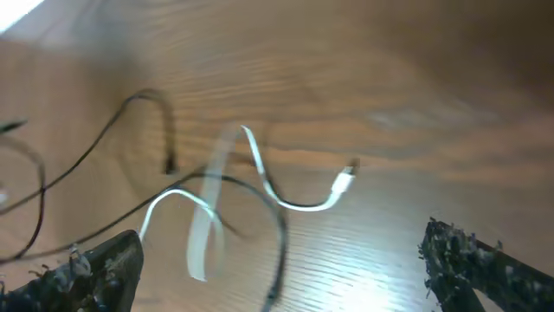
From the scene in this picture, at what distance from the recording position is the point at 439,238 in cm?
8.7

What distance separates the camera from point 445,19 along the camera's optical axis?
19.4cm

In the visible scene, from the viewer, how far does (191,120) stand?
1.114 ft

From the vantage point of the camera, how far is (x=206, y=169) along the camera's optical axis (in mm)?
325

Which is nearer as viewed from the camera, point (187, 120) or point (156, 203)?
point (187, 120)

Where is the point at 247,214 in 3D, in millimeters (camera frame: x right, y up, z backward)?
(-28, -62, -292)

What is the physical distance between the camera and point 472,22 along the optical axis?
0.186 metres

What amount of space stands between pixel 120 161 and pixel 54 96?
0.289m

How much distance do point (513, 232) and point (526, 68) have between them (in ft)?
0.334

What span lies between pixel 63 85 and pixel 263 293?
557 mm

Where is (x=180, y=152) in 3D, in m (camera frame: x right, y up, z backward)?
(-0.117, 0.002, -0.350)

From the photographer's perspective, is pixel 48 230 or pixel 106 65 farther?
pixel 48 230

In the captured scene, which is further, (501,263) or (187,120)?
(187,120)

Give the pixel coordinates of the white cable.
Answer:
(317, 208)

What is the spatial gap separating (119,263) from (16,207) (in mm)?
870

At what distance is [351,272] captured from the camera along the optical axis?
23.1 centimetres

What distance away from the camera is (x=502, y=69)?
0.580 feet

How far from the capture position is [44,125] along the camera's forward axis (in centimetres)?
60.4
